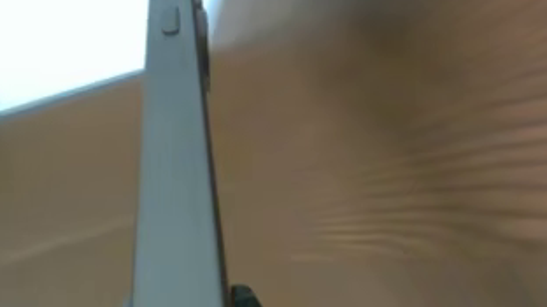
> Not the pixel distance, the real one: how far is the point at <351, 269> from the point at <390, 100>? A rough figure will do.
About 24 cm.
> Work out how far the point at <314, 148> is from the camera's viewpoint. A rough figure will do.
59 cm, roughly.
> Give the depth of the point at <23, 171> relative to the camera. A rough figure will do.
82 cm from the camera.
> From where this photo was taken, how far away is the point at <390, 100>? A rough figure will do.
Close to 42 cm.
> quick q: the point at <111, 221> under 50 cm from the cam?
No
> How far away does the point at <454, 134> sit from the point where this was shot? A rough figure will do.
37 cm, roughly.
